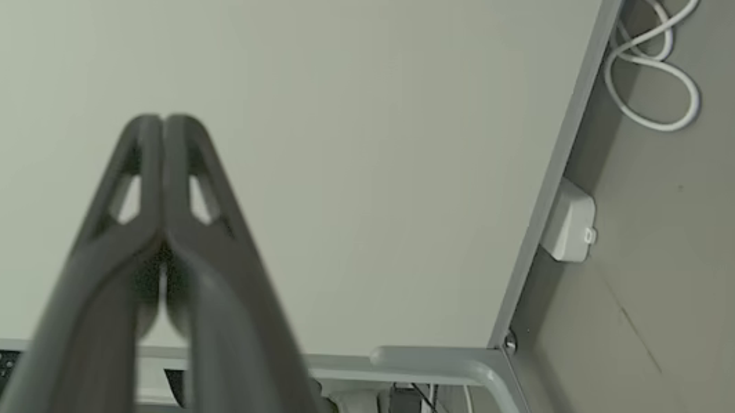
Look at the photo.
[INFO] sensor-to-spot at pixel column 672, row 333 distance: 86.5 cm
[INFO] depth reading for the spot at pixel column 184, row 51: 72.6 cm
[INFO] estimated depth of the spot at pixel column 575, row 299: 104.4 cm
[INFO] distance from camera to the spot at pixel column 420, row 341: 109.5 cm
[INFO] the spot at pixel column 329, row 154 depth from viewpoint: 85.4 cm
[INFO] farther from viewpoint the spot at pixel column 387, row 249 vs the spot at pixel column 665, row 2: the spot at pixel column 387, row 249
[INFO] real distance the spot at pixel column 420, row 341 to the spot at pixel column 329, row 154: 37.2 cm
